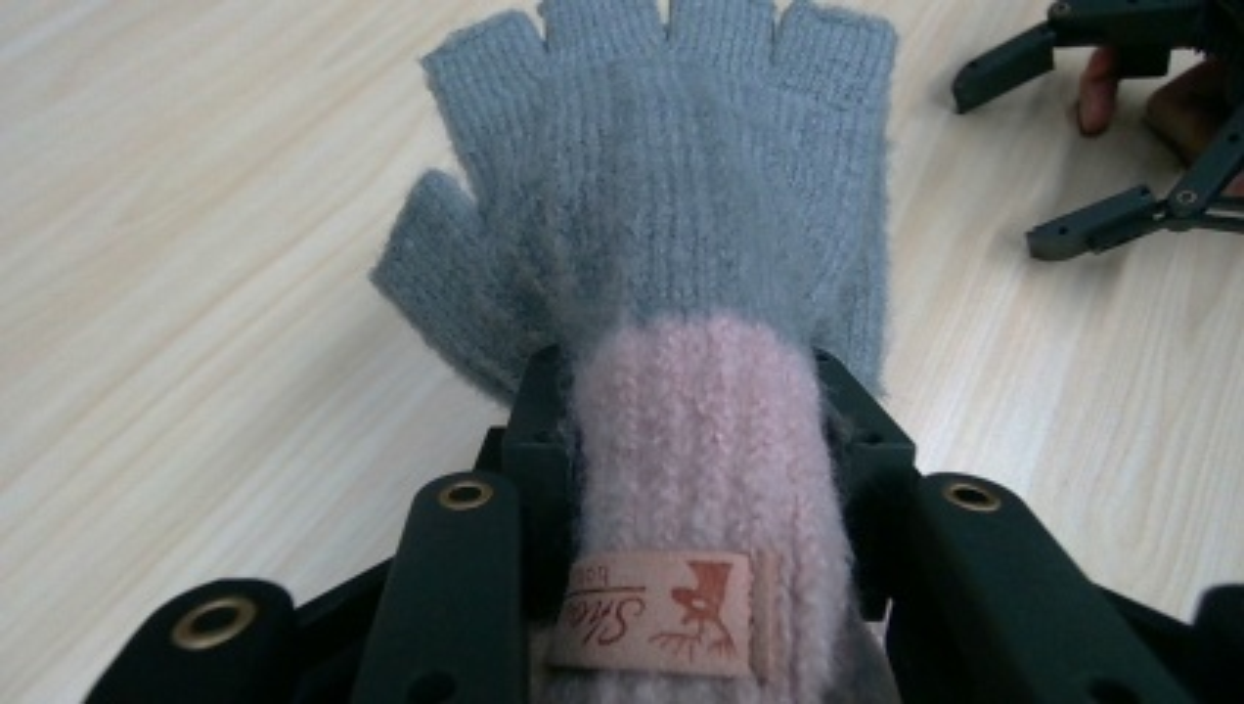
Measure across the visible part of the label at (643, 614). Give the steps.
Physical size ≈ 2.1 cm
Edge pixels: (561, 614), (752, 614)
Apparent size = 752 - 561 = 191 px
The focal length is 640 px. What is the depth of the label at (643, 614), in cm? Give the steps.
Distance = focal length * physical size / apparent size = 640 * 2.1 / 191 = 7.0 cm
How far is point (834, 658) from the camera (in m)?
0.065
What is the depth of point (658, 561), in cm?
6.8
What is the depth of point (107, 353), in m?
0.205
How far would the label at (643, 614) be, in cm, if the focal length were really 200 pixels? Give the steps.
Distance = focal length * physical size / apparent size = 200 * 2.1 / 191 = 2.2 cm
